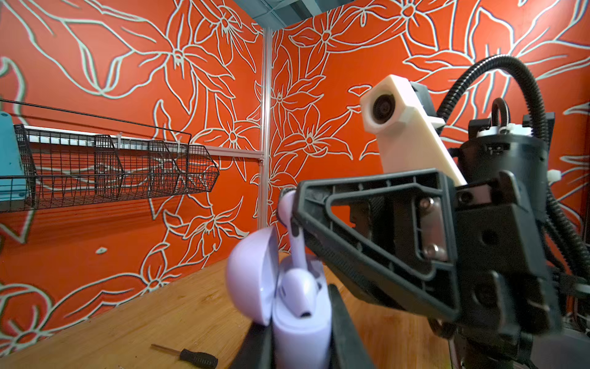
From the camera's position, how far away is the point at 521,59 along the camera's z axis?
55.4cm

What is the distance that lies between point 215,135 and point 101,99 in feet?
1.062

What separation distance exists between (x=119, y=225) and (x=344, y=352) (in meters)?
0.690

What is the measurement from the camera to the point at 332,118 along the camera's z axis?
32.62 inches

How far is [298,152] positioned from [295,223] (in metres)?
0.843

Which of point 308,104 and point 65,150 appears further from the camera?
point 308,104

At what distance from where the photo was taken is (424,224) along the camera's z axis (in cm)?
10.2

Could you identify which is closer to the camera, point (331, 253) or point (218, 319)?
point (331, 253)

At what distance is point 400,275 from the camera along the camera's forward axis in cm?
8.7

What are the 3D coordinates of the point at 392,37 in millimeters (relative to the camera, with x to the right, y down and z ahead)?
(318, -450, 710)

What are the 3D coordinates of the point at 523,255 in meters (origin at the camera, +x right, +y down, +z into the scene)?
(0.087, 0.028, 0.080)

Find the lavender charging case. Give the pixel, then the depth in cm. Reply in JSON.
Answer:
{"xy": [301, 339], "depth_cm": 6.1}

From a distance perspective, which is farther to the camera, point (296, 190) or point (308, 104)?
point (308, 104)

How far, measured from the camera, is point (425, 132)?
13.6 cm

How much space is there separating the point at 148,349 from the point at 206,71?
0.732 metres

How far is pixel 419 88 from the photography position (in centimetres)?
15.1

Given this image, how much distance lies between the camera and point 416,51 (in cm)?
67.6

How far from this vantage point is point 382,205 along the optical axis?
126 millimetres
